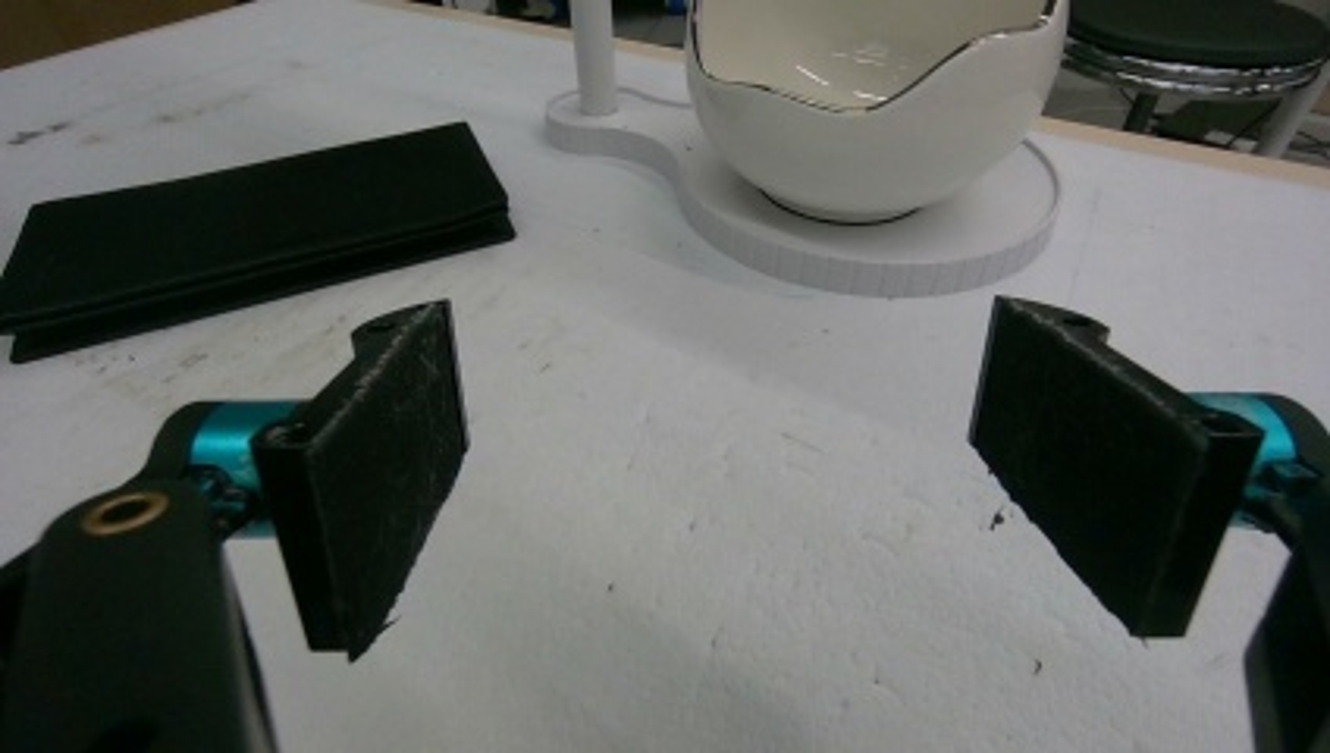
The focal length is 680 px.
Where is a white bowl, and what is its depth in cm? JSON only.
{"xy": [829, 73], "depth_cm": 30.3}
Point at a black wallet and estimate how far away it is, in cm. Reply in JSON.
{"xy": [145, 258], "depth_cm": 26.0}
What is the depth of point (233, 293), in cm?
25.9
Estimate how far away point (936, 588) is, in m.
0.170
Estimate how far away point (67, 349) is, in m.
0.246
